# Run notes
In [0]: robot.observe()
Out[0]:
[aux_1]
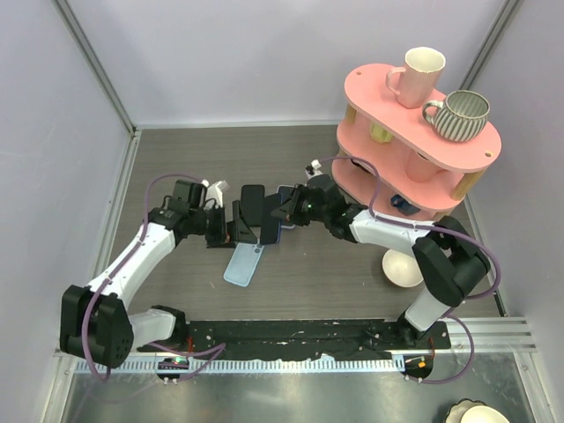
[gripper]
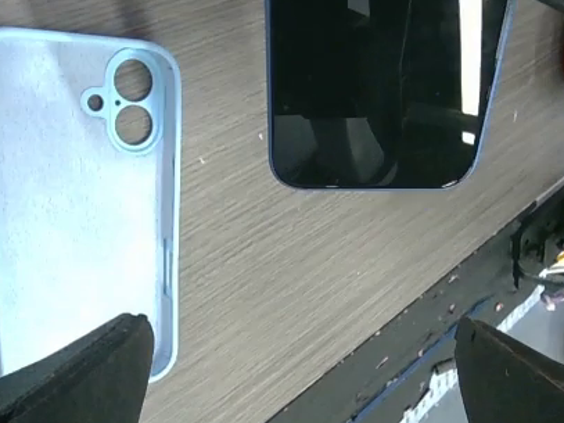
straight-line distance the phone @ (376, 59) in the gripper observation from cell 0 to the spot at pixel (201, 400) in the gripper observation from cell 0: 21.2 centimeters
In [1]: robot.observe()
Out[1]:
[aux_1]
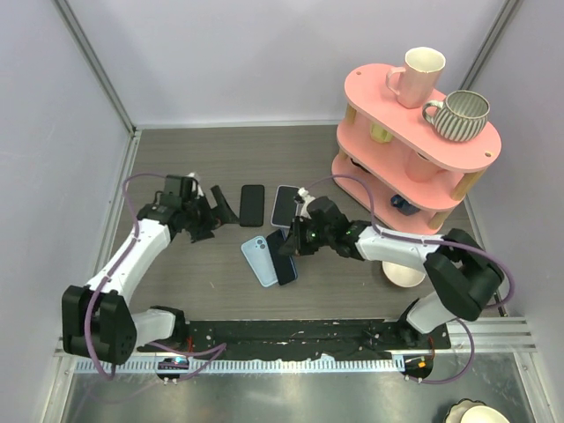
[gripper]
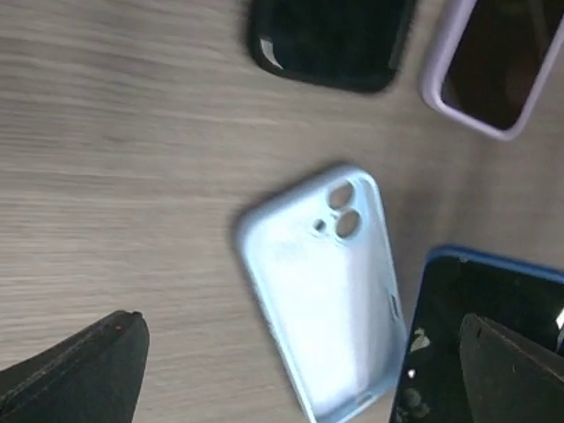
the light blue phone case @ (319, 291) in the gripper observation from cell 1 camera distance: 28.8 centimeters
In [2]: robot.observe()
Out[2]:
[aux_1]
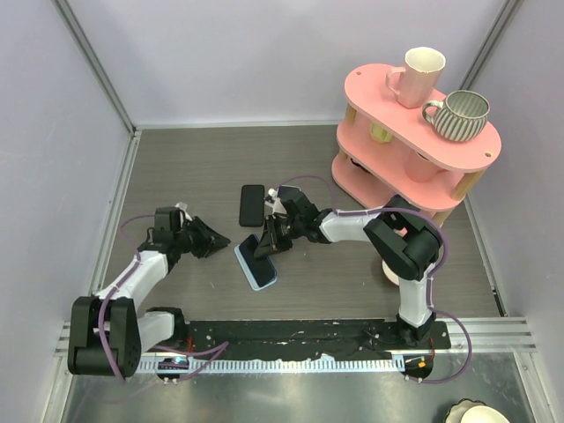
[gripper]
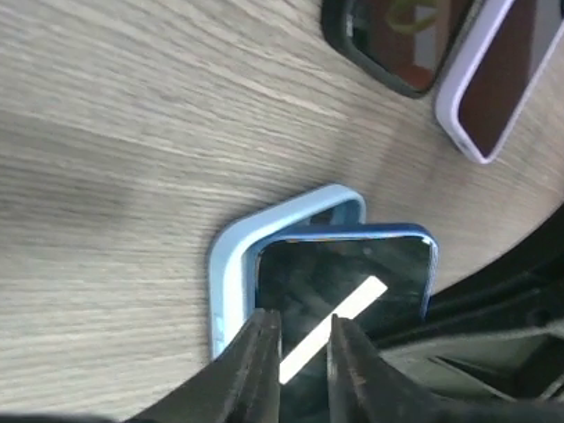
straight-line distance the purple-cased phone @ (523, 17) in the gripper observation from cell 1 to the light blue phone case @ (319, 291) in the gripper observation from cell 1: 17.6 centimeters
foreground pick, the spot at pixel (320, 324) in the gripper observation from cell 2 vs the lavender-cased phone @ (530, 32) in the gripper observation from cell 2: The spot at pixel (320, 324) in the gripper observation from cell 2
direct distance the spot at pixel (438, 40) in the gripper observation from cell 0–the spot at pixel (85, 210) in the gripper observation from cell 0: 15.0 centimeters
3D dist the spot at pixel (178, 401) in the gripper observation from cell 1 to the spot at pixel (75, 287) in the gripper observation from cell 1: 8.4 centimeters
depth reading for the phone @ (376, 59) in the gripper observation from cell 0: 15.9 centimeters
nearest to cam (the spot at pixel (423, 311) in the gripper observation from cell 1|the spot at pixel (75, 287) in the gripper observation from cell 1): The spot at pixel (75, 287) in the gripper observation from cell 1
